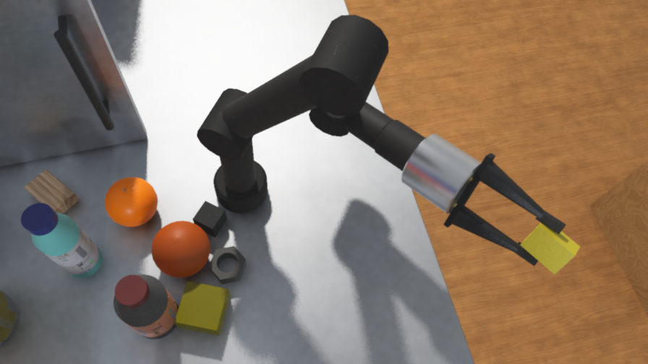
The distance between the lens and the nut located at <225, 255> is 625mm.
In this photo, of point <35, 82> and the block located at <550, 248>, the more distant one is point <35, 82>.
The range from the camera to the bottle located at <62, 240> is 527mm.
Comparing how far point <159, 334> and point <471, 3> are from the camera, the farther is point <471, 3>.
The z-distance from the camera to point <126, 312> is 505mm.
